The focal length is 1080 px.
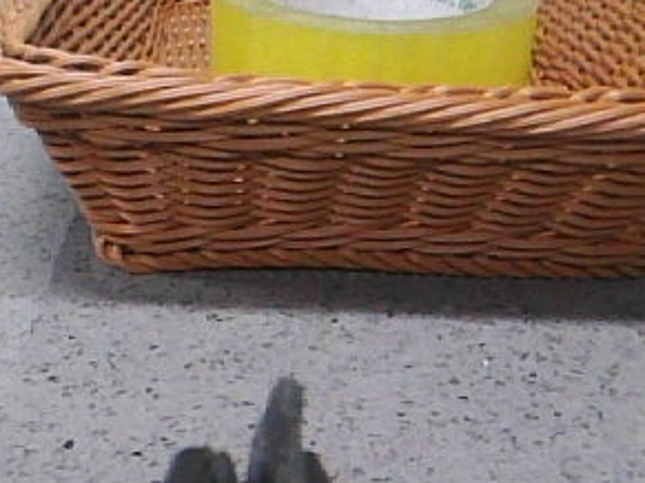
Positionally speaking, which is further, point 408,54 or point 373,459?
point 408,54

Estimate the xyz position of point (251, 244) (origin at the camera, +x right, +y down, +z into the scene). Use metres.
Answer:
(-0.020, 0.001, 0.306)

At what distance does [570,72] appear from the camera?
1.501 feet

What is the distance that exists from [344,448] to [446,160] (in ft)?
0.26

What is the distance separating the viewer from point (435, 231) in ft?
1.00

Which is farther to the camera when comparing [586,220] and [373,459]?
[586,220]

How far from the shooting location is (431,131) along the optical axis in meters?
0.27

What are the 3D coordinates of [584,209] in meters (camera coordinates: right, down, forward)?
(0.070, -0.008, 0.297)

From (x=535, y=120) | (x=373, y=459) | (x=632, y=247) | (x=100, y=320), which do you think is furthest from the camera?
(x=632, y=247)

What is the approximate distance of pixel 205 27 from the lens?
522 millimetres

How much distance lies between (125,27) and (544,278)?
21.0 cm

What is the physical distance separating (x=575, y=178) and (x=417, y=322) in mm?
56

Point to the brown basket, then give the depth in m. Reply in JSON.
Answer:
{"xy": [435, 176], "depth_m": 0.283}

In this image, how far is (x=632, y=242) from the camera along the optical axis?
0.31 metres

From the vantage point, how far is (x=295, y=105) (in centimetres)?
26.0

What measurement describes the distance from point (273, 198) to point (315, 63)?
5.6 cm

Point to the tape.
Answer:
[375, 16]

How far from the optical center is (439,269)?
32.0cm

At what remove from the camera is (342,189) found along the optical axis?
287 mm
